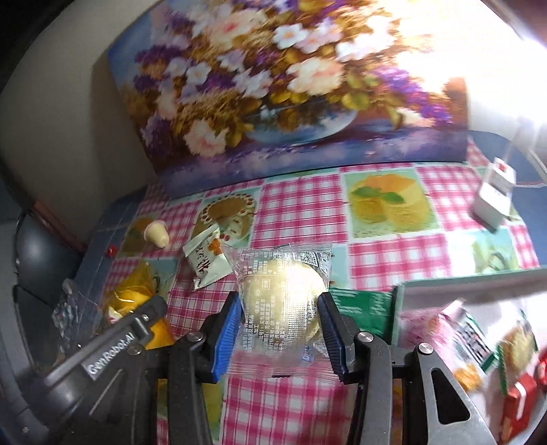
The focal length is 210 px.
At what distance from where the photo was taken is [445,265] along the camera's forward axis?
173 millimetres

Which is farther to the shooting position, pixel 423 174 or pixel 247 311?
pixel 423 174

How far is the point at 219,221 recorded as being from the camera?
0.324 m

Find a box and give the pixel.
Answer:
[461, 284]

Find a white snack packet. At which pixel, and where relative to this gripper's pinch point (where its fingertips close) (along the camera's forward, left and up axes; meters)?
[207, 259], offset (0.132, 0.092, 0.012)

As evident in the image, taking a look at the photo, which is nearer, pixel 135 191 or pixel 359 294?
pixel 359 294

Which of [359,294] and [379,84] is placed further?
[379,84]

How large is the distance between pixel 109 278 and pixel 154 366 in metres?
0.446

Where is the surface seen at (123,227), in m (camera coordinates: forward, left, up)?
(0.458, 0.416, 0.035)

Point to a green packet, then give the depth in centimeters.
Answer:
(362, 304), 16.7 centimeters

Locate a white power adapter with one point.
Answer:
(492, 198)

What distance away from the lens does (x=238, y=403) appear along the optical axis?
16.8 centimetres

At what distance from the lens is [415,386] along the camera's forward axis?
0.051 meters

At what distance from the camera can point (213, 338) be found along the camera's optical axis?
79mm

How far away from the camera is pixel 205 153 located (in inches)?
13.07

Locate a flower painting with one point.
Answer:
[273,85]

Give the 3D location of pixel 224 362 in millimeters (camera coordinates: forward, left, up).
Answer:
(76, 22, -51)

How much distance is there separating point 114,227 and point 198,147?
40.5 centimetres

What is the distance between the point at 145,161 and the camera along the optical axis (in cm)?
47.8

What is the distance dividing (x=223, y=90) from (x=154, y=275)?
0.318 metres

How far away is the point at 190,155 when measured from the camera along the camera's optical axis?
339mm

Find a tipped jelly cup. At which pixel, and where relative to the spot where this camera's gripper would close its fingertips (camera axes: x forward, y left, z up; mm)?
(157, 234), offset (197, 210, 47)

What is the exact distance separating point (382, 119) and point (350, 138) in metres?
0.057
